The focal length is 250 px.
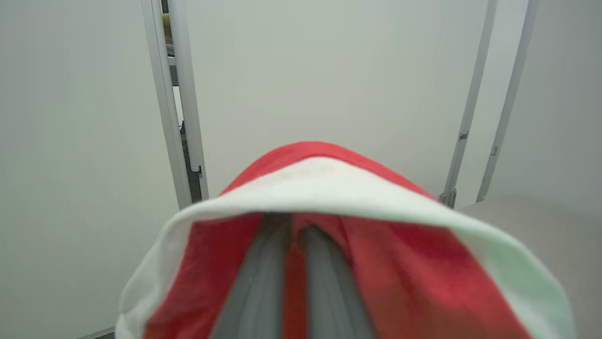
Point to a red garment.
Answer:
[403, 269]

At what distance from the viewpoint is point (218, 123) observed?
0.59 meters

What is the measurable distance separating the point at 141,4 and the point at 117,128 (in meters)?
0.25

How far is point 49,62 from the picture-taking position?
0.41 metres

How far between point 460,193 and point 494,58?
0.59m

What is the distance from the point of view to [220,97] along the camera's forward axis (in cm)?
56.9

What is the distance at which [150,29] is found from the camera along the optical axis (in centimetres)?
46.1

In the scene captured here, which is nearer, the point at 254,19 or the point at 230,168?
the point at 254,19

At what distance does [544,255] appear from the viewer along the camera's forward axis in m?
0.52

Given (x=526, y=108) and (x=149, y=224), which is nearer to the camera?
(x=149, y=224)

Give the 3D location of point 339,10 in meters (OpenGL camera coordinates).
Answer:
(0.098, 0.406, -0.610)

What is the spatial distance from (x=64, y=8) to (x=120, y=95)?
0.551ft

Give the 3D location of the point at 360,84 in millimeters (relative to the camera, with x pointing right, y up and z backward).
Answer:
(175, 253, -719)

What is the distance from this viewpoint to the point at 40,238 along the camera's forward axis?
49.6 centimetres

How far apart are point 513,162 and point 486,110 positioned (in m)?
0.22

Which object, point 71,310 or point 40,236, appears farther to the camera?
point 71,310

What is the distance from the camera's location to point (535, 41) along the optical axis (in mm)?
766

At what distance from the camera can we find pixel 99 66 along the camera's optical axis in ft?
1.47
